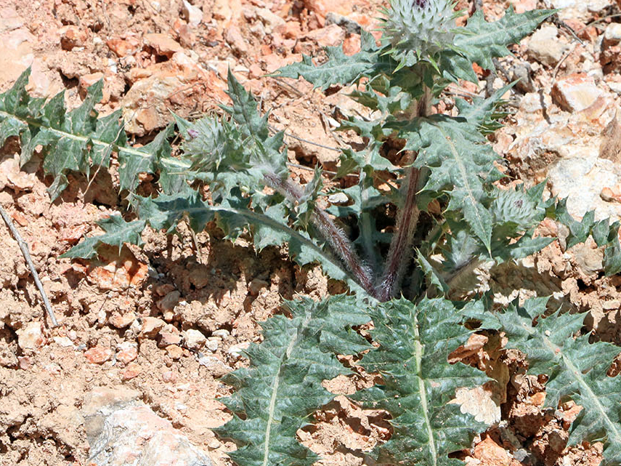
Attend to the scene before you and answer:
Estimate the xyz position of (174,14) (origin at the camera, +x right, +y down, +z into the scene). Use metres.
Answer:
(-0.76, -1.23, 4.90)

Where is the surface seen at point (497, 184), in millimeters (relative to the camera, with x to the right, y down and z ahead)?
(931, -243, 4205)

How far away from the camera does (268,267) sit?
410cm

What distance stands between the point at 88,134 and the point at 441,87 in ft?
5.55

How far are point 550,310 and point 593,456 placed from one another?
0.70 m

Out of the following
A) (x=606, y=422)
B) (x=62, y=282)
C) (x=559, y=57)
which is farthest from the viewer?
(x=559, y=57)

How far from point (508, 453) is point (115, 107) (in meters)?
2.56

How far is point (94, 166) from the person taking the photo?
417 cm

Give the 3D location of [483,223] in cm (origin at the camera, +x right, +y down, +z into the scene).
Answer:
(65, -4, 320)

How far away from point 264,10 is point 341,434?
2679 mm

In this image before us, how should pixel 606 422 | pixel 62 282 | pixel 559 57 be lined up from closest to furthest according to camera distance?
1. pixel 606 422
2. pixel 62 282
3. pixel 559 57

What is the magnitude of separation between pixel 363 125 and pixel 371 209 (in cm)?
54

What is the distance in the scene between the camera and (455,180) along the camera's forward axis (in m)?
3.26

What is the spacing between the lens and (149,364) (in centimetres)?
378

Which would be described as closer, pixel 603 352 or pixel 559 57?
pixel 603 352

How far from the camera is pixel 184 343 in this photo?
3.86 metres

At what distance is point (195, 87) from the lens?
439 cm

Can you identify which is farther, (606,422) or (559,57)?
(559,57)

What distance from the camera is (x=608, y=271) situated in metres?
3.65

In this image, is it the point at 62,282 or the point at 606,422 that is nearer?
the point at 606,422

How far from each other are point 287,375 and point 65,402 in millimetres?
920

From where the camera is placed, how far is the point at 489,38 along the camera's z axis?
3497 millimetres

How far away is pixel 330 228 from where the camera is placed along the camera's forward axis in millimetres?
3964
